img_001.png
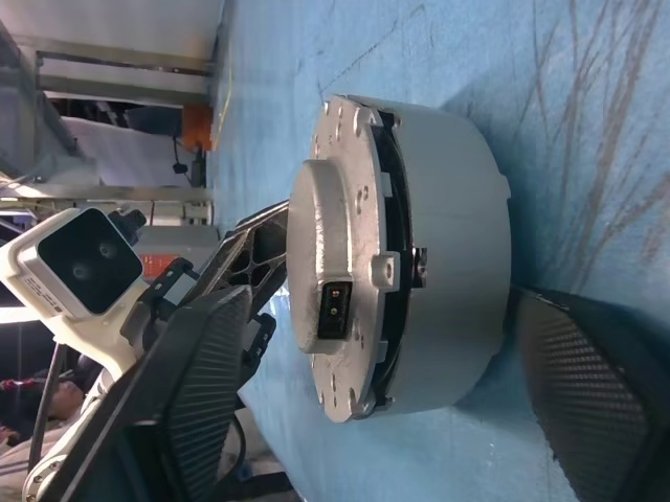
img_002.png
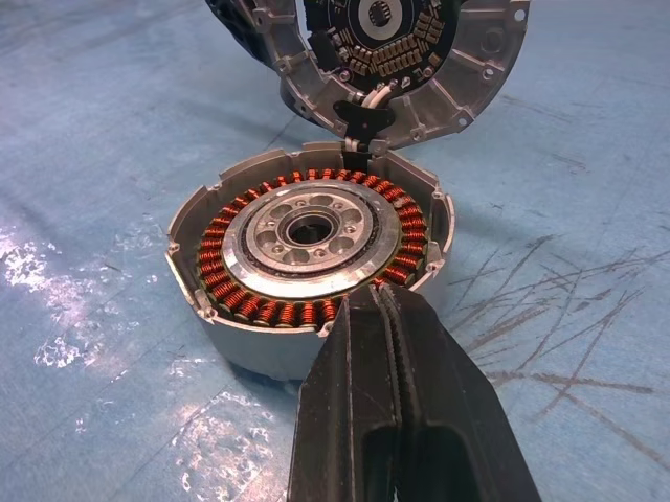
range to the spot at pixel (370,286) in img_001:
8.9 cm.
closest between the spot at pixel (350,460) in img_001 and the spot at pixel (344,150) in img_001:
The spot at pixel (344,150) in img_001.
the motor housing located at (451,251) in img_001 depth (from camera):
8.7 cm.
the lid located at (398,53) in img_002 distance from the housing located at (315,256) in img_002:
7.7 cm.
